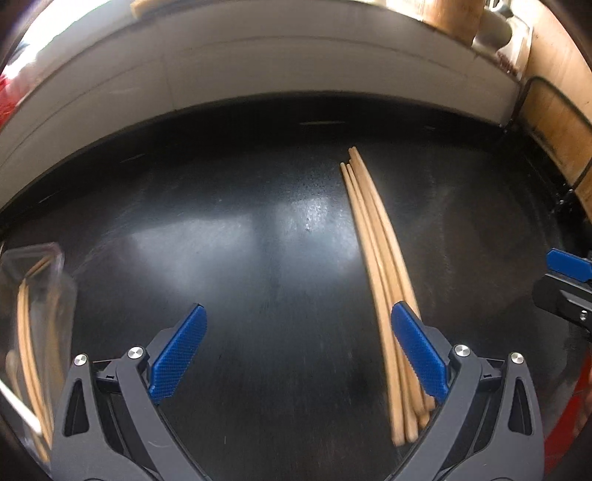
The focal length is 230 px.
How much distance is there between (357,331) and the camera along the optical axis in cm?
13.5

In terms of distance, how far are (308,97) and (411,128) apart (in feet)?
0.555

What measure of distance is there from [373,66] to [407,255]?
24.6cm

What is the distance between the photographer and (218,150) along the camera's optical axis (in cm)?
22.7

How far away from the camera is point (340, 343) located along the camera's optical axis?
13.0 centimetres

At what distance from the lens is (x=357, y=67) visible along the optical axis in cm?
22.2

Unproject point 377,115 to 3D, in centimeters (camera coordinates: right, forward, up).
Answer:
(11.5, 27.5, 17.7)

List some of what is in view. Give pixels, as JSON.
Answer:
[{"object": "clear plastic container", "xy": [37, 303]}, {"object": "black rack", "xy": [555, 122]}]

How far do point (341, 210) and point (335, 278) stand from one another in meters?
0.062

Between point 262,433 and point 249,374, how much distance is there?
40mm

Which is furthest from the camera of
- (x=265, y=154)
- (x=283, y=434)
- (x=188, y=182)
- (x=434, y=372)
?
(x=265, y=154)

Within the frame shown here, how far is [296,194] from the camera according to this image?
0.639ft

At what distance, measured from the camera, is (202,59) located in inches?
6.85

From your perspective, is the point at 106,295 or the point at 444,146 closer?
the point at 106,295

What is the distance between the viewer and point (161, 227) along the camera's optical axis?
170mm

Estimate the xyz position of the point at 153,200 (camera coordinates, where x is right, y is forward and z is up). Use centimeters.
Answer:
(-13.8, 18.6, 3.8)

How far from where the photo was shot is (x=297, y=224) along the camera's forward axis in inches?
6.98
